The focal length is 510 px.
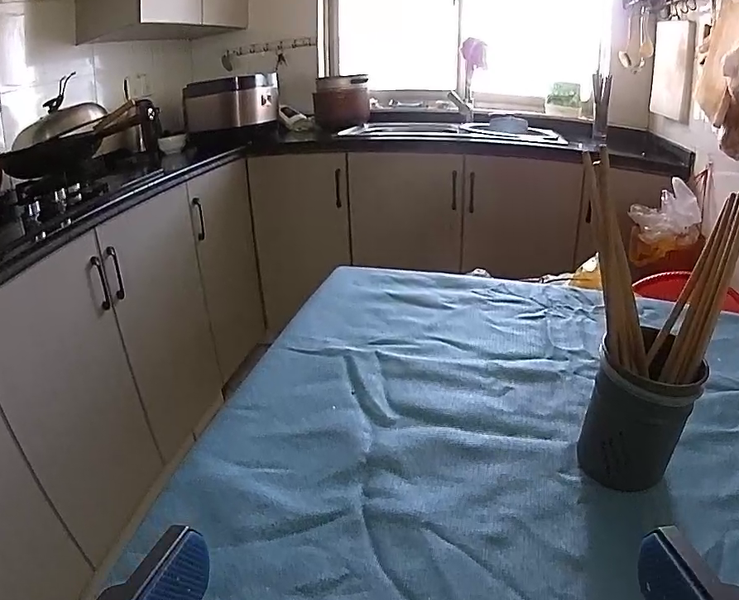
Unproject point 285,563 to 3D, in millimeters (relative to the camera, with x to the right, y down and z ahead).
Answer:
(-56, 163, 287)

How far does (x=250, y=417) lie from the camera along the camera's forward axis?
16.68 inches

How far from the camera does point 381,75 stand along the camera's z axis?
2.08 meters

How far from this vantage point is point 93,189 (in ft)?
4.00

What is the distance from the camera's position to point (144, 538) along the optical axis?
300 millimetres

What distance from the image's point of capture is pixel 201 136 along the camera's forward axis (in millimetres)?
1683

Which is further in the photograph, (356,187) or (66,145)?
(356,187)

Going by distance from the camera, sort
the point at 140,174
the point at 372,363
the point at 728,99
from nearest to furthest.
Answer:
the point at 372,363
the point at 728,99
the point at 140,174

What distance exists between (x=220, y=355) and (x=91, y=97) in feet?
3.53

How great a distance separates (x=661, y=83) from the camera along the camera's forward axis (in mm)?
1476

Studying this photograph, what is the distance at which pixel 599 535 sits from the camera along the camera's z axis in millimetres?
290

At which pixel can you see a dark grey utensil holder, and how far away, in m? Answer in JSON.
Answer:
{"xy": [636, 424], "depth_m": 0.301}

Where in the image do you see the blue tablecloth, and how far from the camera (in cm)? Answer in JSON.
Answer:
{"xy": [413, 494], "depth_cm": 33.8}

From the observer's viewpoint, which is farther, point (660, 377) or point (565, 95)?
point (565, 95)

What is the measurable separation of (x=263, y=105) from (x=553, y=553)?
66.57 inches

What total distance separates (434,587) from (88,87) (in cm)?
191.1

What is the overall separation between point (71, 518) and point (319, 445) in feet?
2.93

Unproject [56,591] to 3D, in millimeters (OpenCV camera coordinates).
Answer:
(-714, 590, 824)

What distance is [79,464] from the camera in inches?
37.97
